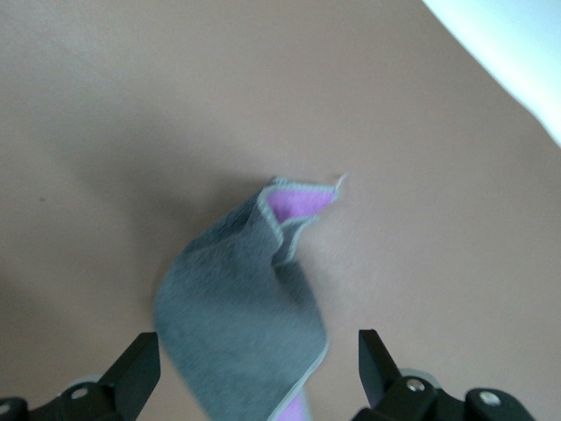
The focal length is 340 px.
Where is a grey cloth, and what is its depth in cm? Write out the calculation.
Location: (240, 328)
Edges: (157, 294), (315, 304)
Apparent size = sqrt((315 - 157)^2 + (304 - 294)^2) = 158 px
Physical size: about 11.6 cm
Distance = focal length * physical size / apparent size = 340 * 11.6 / 158 = 25.0 cm
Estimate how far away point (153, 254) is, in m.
0.25
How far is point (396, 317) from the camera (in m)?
0.27
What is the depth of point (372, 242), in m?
0.26
